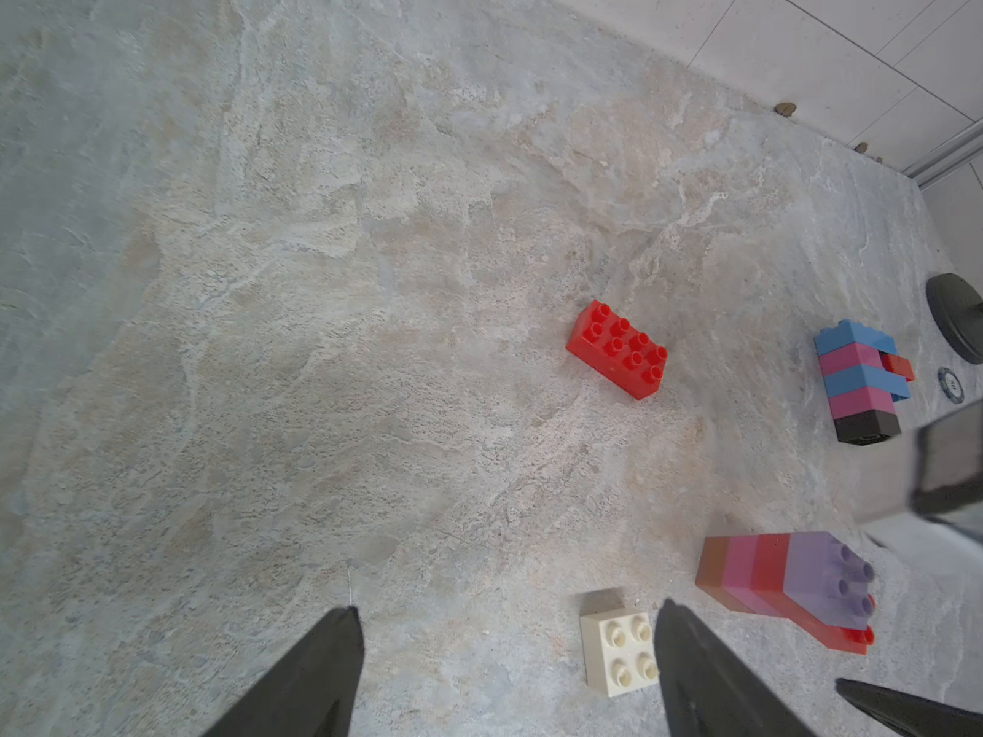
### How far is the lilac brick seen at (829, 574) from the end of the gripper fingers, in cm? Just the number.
18.3

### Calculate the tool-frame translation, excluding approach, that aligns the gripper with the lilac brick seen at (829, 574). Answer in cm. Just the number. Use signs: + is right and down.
15.1, 7.4

